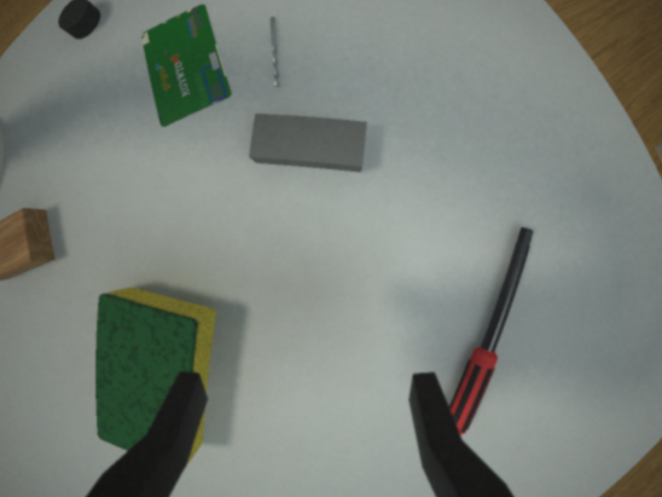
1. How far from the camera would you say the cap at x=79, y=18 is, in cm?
21.0 centimetres
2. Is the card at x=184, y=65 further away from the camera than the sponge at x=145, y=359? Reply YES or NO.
YES
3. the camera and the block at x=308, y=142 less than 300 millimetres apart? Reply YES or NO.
YES
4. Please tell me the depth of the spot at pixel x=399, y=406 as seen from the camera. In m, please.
0.230 metres
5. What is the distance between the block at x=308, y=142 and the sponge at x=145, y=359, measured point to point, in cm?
15.8 centimetres
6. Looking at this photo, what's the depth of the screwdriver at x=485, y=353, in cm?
21.1 centimetres
